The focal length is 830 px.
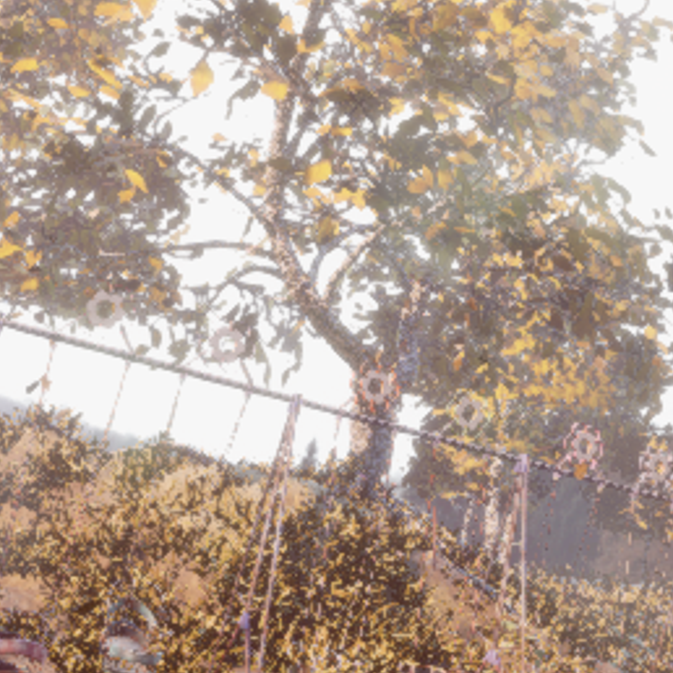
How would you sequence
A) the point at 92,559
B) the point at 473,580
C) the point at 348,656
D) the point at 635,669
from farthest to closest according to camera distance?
the point at 635,669
the point at 473,580
the point at 92,559
the point at 348,656

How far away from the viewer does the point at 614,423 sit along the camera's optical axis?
6345cm

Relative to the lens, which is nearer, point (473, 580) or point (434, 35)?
point (434, 35)

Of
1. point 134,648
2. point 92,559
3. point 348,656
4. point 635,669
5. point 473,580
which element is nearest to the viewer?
point 134,648

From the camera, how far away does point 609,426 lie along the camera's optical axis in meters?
62.0

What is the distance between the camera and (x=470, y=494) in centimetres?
6365

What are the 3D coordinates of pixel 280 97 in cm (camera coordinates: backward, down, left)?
(-2763, -804, 180)

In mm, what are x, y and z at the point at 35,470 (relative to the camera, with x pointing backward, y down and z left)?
(-28610, 4381, 9943)

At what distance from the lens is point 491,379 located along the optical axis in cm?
5555

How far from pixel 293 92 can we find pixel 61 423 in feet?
50.3

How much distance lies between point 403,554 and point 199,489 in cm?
709

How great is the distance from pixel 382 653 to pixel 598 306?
66.1 ft

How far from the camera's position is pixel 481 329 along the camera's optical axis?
4526 centimetres

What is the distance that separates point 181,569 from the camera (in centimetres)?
2328

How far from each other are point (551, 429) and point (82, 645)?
162 feet

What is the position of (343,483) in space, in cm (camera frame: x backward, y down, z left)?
(-3201, 550, -34)

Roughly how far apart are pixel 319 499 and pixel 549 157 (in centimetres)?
2889

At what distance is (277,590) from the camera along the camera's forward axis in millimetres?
23550

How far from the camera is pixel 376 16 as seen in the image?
25.4 m

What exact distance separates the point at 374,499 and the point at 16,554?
14.0 metres

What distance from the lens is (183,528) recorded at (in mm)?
24771

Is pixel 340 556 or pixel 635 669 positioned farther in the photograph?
pixel 635 669

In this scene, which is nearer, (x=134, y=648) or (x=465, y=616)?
(x=134, y=648)
